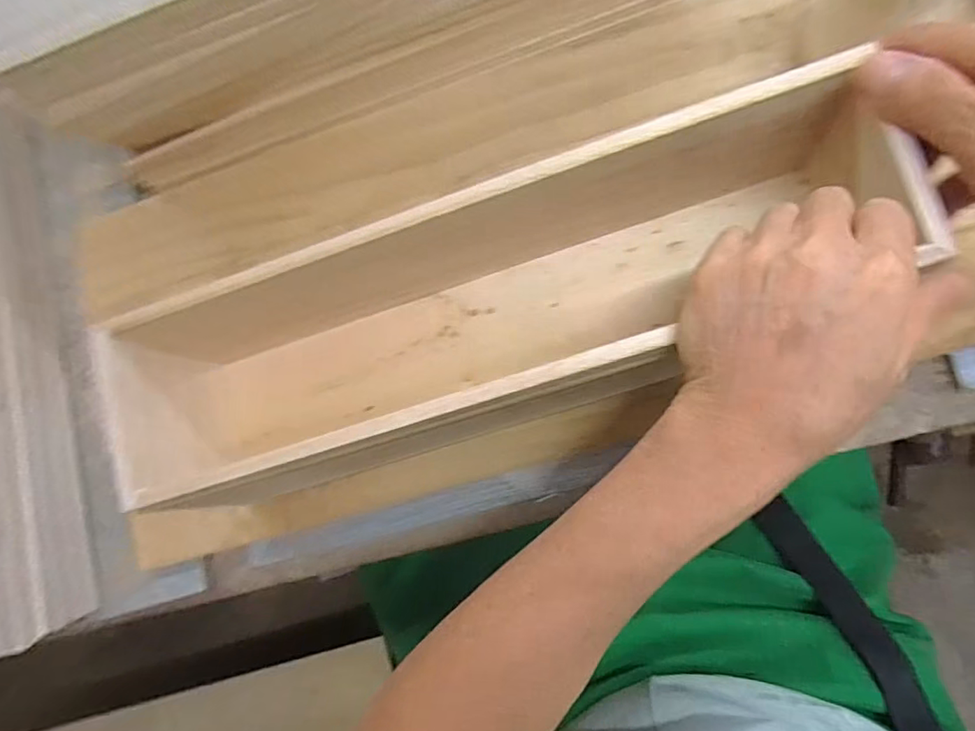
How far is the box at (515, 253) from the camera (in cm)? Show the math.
Endpoints: (112, 446), (918, 145)
Actual size ≈ 45.6 cm
Apparent size = √((918 - 112)² + (446 - 145)²) = 860 px
Focal length ≈ 560 px
Depth = focal length × actual size / apparent size = 560 × 45.6 / 860 = 29.7 cm
